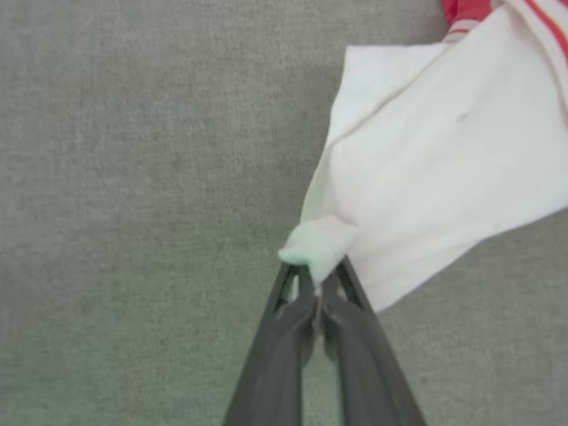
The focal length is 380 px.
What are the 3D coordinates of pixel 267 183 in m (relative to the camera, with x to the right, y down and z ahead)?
(-0.007, -0.012, 0.162)

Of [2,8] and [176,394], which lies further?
[2,8]

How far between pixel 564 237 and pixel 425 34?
0.360 feet

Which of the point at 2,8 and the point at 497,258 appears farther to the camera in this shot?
the point at 2,8

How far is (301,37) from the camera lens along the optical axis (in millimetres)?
174

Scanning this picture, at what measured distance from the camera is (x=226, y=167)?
16.6cm

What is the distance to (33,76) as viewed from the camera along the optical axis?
18.5 cm

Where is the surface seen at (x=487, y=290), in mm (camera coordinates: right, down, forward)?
(83, 32, 149)

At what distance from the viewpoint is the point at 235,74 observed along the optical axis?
0.568ft

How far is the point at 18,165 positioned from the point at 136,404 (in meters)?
0.117

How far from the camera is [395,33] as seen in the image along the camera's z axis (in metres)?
0.171

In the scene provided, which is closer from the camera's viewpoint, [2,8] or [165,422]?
[165,422]

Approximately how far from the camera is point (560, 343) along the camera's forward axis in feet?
0.475

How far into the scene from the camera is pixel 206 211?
0.163 m

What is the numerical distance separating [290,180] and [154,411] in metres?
0.106

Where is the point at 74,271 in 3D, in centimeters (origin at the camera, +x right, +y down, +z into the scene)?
(-8.7, 2.4, 16.6)

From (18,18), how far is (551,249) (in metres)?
0.274

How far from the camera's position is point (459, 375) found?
5.77 inches

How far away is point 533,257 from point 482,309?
31 mm

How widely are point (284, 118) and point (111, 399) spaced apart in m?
0.134

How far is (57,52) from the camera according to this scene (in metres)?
0.186
